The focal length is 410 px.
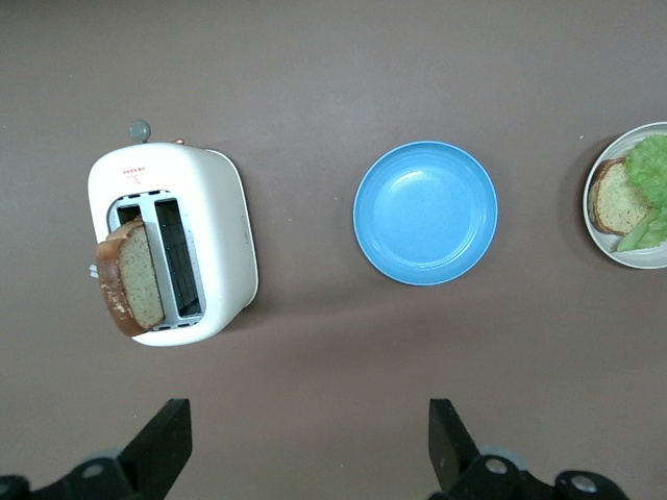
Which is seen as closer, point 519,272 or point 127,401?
point 519,272

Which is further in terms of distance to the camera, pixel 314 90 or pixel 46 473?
pixel 46 473

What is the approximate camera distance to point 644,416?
0.62 m

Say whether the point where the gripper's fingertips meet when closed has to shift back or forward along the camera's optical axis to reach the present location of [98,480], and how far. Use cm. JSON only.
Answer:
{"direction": "back", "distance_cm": 6.5}

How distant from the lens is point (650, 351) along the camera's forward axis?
0.60 metres

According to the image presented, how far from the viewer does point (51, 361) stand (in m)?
0.63

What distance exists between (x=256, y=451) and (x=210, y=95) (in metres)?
0.55

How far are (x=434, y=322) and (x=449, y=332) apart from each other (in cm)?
2.9

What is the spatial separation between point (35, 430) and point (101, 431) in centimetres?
10.7

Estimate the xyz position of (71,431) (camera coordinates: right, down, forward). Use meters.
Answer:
(-0.429, 0.287, 0.647)

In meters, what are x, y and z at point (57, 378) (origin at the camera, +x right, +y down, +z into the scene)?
(-0.442, 0.196, 0.633)

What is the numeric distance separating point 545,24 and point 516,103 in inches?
4.21

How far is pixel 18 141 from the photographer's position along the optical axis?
0.58 metres

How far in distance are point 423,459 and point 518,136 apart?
512 millimetres

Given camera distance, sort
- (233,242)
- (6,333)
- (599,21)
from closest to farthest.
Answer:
(233,242), (599,21), (6,333)

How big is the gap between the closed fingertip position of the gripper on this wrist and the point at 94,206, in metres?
0.38

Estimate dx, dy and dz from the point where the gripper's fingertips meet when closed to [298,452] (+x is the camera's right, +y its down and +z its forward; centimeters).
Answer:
(-5.1, 25.5, 48.0)

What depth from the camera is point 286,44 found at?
549 millimetres

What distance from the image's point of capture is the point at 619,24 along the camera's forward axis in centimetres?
53.6

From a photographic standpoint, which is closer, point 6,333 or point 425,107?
point 425,107

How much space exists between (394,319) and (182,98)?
439 mm

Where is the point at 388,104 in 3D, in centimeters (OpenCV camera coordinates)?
(7.1, -20.8, 55.8)

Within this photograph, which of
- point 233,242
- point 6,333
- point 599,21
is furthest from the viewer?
point 6,333

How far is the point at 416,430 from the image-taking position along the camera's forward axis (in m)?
0.63

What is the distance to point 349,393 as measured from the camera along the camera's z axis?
626mm

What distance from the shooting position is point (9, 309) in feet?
2.02

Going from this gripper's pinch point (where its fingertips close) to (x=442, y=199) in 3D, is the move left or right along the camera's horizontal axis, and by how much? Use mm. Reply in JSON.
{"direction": "right", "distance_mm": 159}
